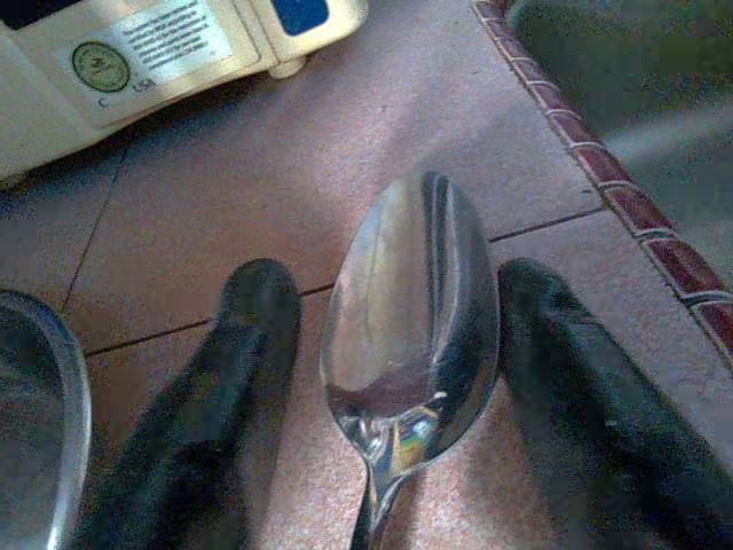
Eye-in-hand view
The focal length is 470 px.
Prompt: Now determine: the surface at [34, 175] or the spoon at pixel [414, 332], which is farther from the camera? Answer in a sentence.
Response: Between the surface at [34, 175] and the spoon at pixel [414, 332], the object deeper in the scene is the surface at [34, 175].

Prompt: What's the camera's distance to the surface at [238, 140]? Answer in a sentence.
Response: The surface at [238, 140] lies at roughly 20 cm from the camera.

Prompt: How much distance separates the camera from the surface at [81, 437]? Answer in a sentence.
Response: The z-distance from the camera to the surface at [81, 437] is 9 cm.

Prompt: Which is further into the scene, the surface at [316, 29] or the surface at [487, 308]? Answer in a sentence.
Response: Depth comparison of the surface at [316, 29] and the surface at [487, 308]: the farther is the surface at [316, 29].

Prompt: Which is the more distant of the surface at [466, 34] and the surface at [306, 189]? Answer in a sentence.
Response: Of the surface at [466, 34] and the surface at [306, 189], the one farther from the camera is the surface at [466, 34].

